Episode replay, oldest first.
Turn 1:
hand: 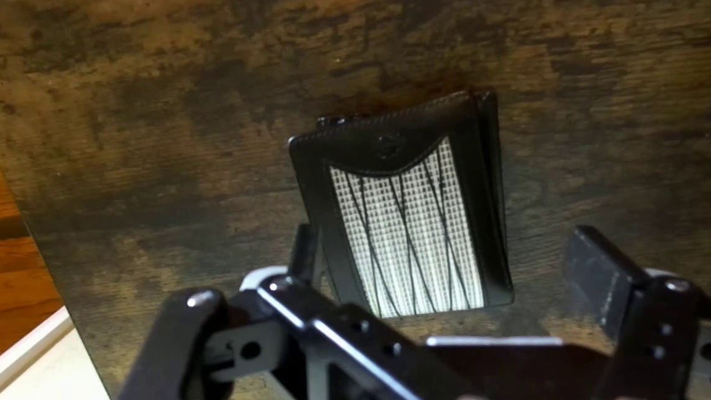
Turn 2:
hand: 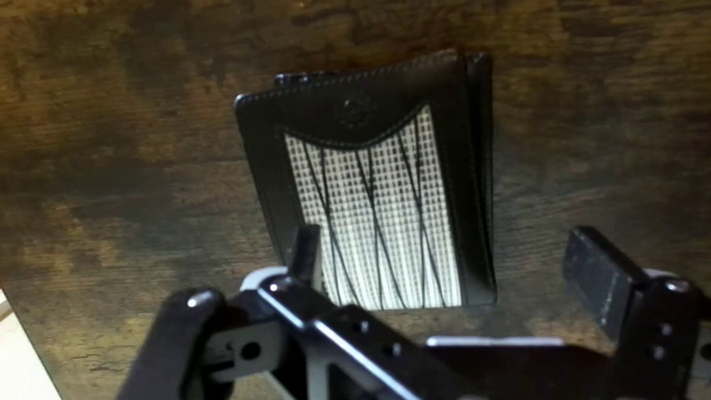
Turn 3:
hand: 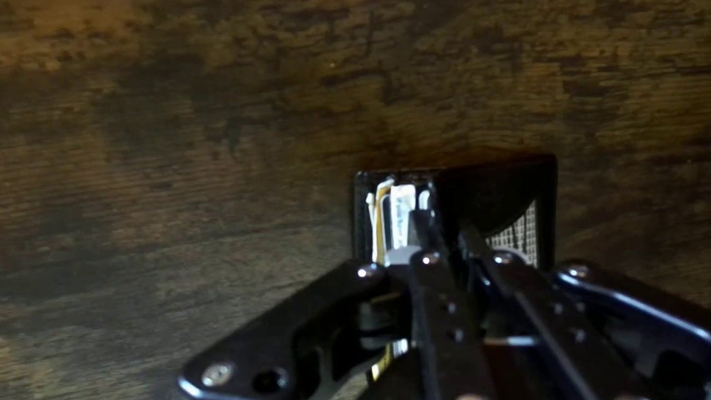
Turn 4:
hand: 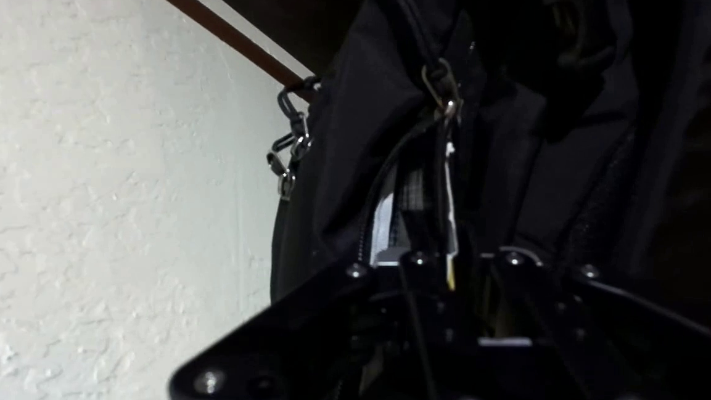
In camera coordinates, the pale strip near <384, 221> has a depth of fifteen centimetres.
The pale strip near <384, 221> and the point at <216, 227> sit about twelve centimetres from each other.
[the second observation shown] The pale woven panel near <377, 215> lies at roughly eighteen centimetres from the camera.
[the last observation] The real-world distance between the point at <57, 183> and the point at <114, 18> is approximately fourteen centimetres.
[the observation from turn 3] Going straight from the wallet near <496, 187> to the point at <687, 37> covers twelve centimetres.
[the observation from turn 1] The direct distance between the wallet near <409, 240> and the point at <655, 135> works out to thirteen centimetres.
